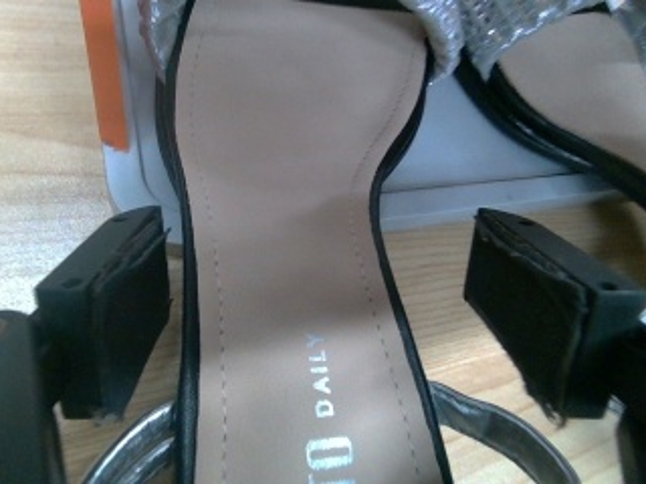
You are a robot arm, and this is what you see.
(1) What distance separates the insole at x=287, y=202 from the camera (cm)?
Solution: 10.6 cm
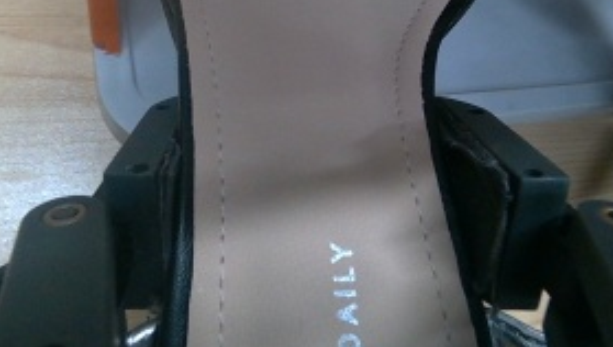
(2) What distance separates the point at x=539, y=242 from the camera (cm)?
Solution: 7.8 cm
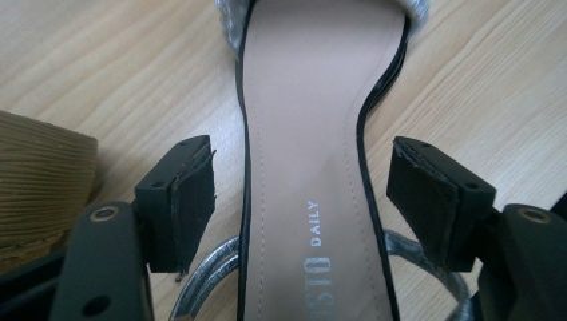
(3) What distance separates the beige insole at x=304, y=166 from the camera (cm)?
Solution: 11.2 cm
